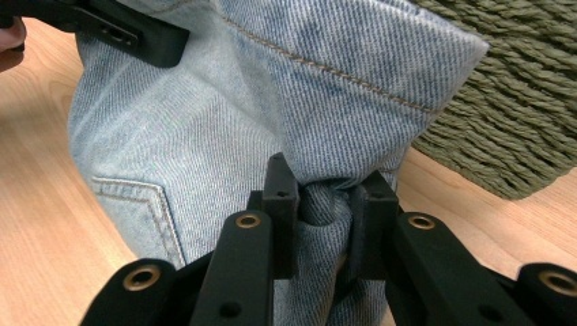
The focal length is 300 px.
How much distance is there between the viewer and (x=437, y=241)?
0.210 ft

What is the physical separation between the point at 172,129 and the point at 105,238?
0.118 m

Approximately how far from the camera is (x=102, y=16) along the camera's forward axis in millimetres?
112

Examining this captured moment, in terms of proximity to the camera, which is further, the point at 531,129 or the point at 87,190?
the point at 87,190

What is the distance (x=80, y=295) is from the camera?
0.175m

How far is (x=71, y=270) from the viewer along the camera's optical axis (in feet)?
0.599

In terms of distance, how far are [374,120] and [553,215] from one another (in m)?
0.161

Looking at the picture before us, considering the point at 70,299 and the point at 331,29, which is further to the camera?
the point at 70,299

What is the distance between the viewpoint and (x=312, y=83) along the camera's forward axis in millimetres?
71

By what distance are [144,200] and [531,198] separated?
20.5cm

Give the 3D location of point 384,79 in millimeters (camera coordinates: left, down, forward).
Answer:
(-23, -20, 70)

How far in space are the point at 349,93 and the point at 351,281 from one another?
0.056 metres

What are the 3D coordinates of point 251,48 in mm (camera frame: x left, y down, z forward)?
(9, -28, 72)

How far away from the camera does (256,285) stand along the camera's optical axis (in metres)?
0.051

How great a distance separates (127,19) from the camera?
4.37 inches

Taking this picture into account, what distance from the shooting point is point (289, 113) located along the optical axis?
3.00 inches

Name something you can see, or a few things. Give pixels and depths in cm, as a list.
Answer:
- back pocket (140, 204): 11.4 cm
- basket (504, 116): 13.7 cm

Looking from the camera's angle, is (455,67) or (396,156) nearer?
(455,67)
